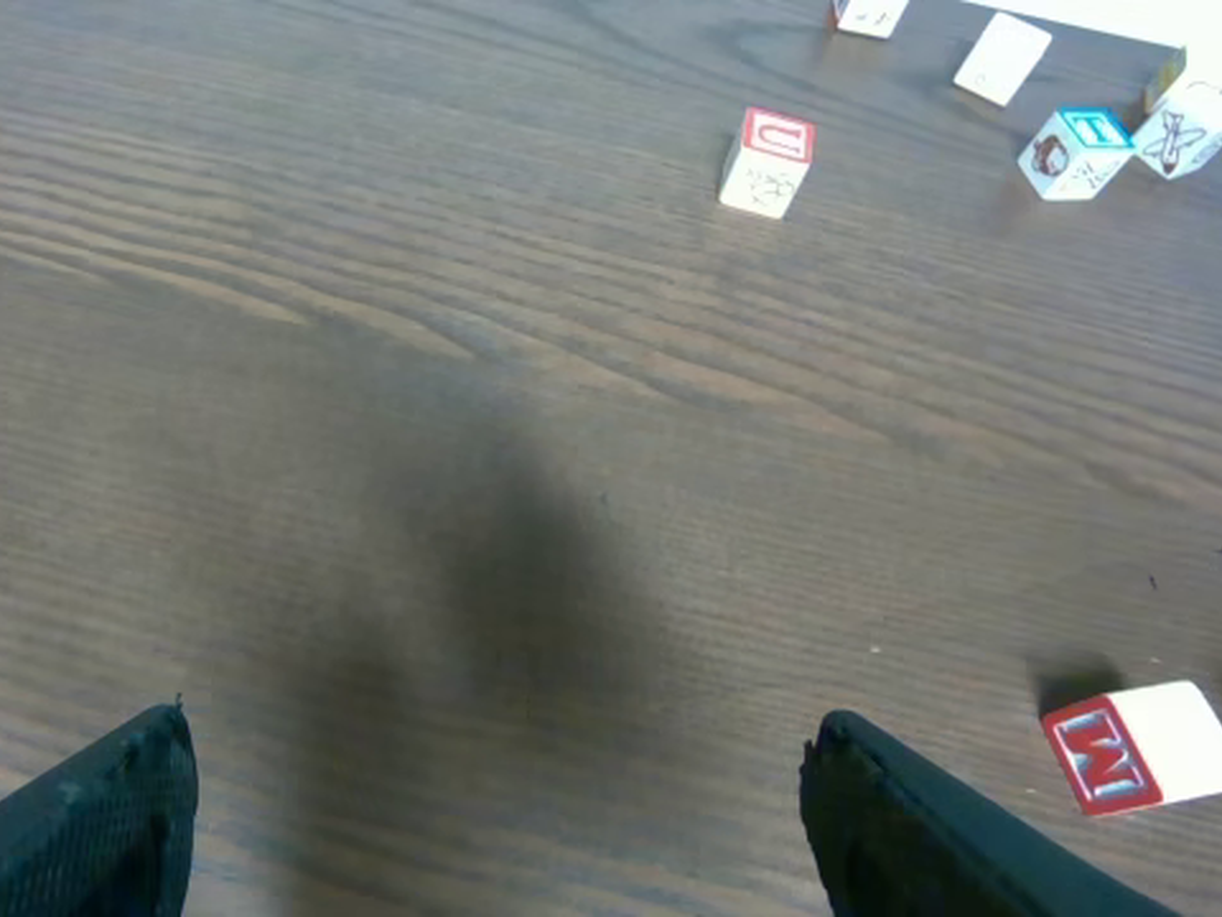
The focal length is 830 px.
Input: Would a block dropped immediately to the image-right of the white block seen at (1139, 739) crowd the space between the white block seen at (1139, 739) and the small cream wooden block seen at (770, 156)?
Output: no
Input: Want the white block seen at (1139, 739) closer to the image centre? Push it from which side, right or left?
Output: right
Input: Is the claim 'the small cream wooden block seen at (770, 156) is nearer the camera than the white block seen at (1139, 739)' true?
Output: no
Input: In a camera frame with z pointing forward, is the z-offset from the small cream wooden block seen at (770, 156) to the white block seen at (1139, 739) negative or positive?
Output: negative
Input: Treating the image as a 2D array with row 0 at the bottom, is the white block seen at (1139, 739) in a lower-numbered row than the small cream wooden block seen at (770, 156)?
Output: yes
